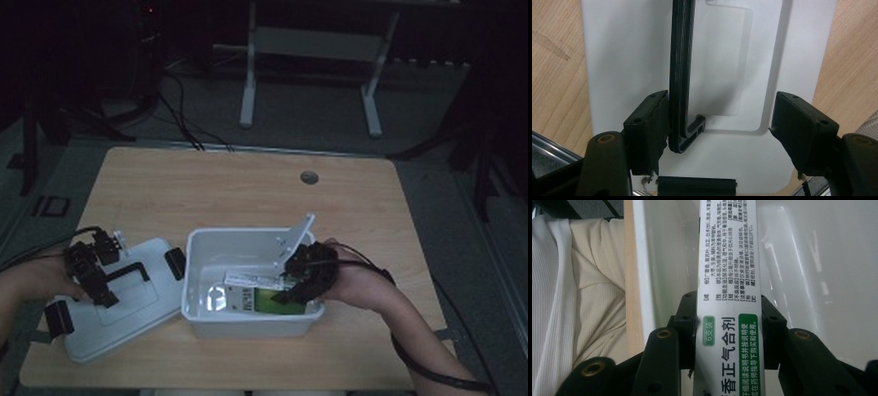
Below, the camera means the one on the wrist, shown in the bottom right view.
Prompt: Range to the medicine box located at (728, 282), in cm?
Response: 8.1 centimeters

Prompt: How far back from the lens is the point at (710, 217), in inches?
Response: 3.5 inches

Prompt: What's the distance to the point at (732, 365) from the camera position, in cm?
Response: 7.2 centimeters

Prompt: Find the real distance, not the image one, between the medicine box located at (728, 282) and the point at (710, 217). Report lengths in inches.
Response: 1.4 inches

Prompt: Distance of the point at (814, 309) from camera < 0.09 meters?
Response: No

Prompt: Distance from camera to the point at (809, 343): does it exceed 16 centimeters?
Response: No

